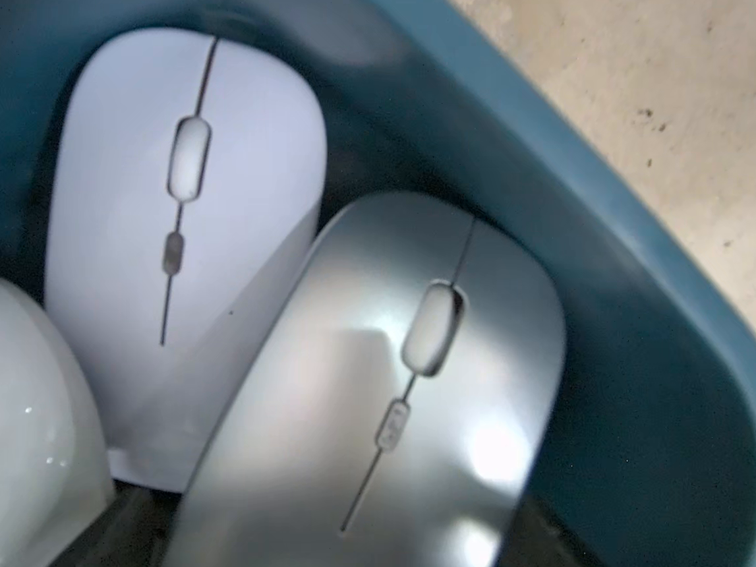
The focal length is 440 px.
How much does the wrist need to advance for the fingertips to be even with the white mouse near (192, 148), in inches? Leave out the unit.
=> 1.2
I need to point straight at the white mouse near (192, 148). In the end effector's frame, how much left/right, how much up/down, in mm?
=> 30 to the left, 66 up
